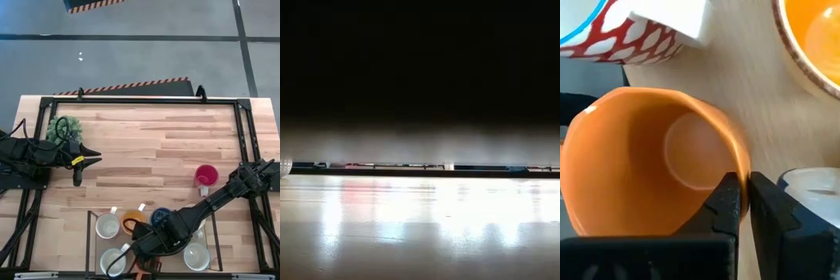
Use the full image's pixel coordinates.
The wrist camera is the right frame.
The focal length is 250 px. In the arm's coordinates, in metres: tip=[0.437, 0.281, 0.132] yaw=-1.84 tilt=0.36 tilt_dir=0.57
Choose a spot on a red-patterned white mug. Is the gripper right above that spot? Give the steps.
Red-patterned white mug: at (599, 31)
Going straight down, the gripper lands at: (766, 151)
Error right in the image ≈ -0.056 m
Error up in the image ≈ 0.062 m
Image right, in the arm's axes = (cos(yaw), sin(yaw)) = (cos(-1.84), sin(-1.84)) = (-0.266, -0.964)
Image up, in the arm's axes = (-sin(yaw), cos(yaw)) = (0.964, -0.266)
Move = error right · image right + error up · image up = -0.056 · (-0.266, -0.964) + 0.062 · (0.964, -0.266) = (0.075, 0.037) m
Goal = tip + move = (0.437, 0.281) + (0.075, 0.037) = (0.512, 0.318) m
Distance to move = √(0.075² + 0.037²) = 0.084 m
Lined up (within 0.02 m)? 0.084 ≥ 0.02, so no
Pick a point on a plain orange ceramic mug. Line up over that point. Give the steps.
Plain orange ceramic mug: at (649, 159)
Going straight down, the gripper lands at: (766, 151)
Error right in the image ≈ -0.065 m
Error up in the image ≈ 0.001 m
Image right, in the arm's axes = (cos(yaw), sin(yaw)) = (cos(-1.84), sin(-1.84)) = (-0.266, -0.964)
Image up, in the arm's axes = (-sin(yaw), cos(yaw)) = (0.964, -0.266)
Move = error right · image right + error up · image up = -0.065 · (-0.266, -0.964) + 0.001 · (0.964, -0.266) = (0.018, 0.062) m
Goal = tip + move = (0.437, 0.281) + (0.018, 0.062) = (0.455, 0.343) m
Distance to move = √(0.018² + 0.062²) = 0.065 m
Lined up before moving (within 0.02 m)? 0.065 ≥ 0.02, so no
